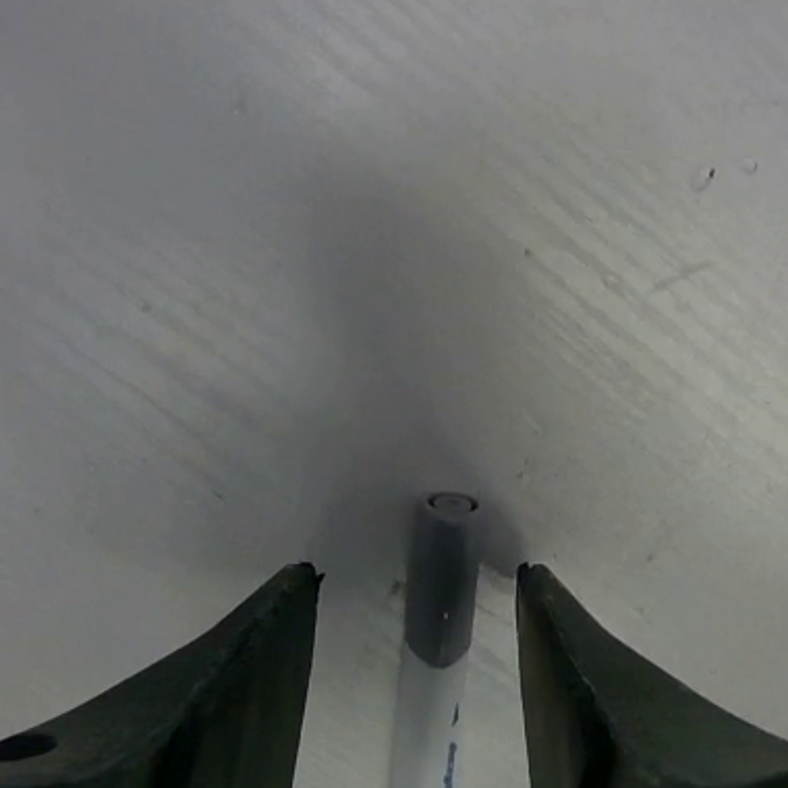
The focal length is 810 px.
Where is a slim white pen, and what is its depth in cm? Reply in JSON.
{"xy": [446, 529], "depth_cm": 14.7}
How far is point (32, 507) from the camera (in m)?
0.146
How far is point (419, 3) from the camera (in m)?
0.122
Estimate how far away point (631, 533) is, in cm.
15.3
